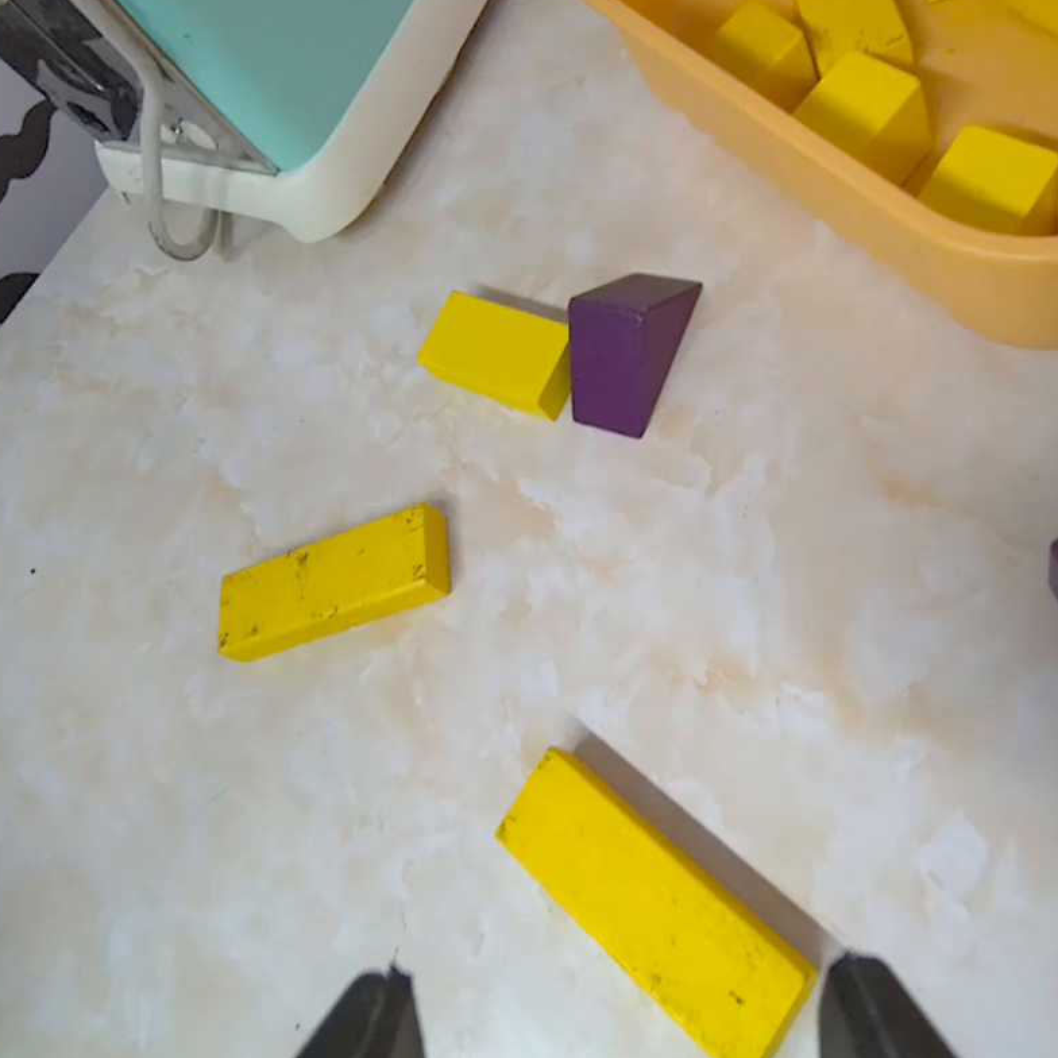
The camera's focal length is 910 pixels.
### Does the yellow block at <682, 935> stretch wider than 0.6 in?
yes

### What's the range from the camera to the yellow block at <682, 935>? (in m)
0.232 m

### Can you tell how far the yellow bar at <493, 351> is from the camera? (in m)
0.329 m

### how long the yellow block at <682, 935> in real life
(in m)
0.090 m

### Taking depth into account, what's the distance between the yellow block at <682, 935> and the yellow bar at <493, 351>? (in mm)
192 mm

